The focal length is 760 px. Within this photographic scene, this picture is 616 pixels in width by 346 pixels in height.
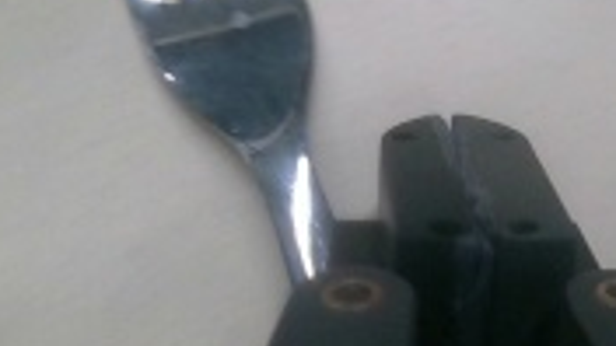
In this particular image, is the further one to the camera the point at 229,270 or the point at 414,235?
the point at 229,270

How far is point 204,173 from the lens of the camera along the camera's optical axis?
0.112 m

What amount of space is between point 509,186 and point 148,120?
53 millimetres

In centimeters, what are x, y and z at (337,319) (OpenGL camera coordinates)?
(0.3, -1.5, -7.6)

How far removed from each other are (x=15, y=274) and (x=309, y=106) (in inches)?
1.86

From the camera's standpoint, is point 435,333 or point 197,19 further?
point 197,19

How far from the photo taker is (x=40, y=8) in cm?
11.8

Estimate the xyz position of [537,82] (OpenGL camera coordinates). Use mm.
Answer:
(35, 14, -115)

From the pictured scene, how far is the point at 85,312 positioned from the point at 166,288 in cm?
1.1

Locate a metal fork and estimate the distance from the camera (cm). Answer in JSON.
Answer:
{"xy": [232, 47], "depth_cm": 11.6}

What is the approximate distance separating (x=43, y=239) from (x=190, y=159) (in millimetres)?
23

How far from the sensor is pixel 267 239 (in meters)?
0.109

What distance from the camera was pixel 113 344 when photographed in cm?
10.6

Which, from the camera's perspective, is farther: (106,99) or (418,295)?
(106,99)

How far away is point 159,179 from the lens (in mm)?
112

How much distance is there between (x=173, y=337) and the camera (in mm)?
106

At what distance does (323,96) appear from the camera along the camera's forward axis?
0.115 metres

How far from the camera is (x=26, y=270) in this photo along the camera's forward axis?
10.8 centimetres
